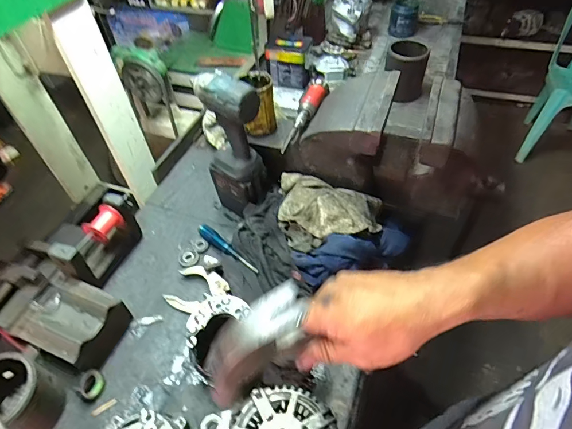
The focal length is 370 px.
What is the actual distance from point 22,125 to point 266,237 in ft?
2.49

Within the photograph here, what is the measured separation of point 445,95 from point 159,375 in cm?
70.1

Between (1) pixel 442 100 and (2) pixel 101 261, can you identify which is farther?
(2) pixel 101 261

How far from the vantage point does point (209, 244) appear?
2.613 feet

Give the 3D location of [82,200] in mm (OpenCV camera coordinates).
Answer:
(-668, -46, 1220)

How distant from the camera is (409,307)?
0.33 meters

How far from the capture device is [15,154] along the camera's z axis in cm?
98.4

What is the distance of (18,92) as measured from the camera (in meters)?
0.95

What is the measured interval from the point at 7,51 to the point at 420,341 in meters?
1.08

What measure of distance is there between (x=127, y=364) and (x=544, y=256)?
0.64m

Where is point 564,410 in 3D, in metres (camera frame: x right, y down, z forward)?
(0.173, 0.122, 0.231)

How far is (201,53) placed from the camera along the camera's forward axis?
1.40m

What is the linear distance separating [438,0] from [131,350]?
73.75 inches

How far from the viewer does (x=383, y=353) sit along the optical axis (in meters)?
0.32

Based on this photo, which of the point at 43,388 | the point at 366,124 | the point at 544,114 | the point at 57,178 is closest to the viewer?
the point at 43,388

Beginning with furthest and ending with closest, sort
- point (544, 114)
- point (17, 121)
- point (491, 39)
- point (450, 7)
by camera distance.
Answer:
point (491, 39) > point (544, 114) > point (450, 7) > point (17, 121)

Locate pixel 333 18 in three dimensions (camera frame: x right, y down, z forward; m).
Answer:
(0.158, -0.653, 1.235)

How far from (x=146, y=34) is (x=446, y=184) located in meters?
1.59

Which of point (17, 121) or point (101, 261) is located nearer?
point (101, 261)

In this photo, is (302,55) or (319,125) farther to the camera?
(302,55)

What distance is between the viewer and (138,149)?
993 millimetres

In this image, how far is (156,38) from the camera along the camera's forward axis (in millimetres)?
1706

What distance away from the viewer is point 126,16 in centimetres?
168.7
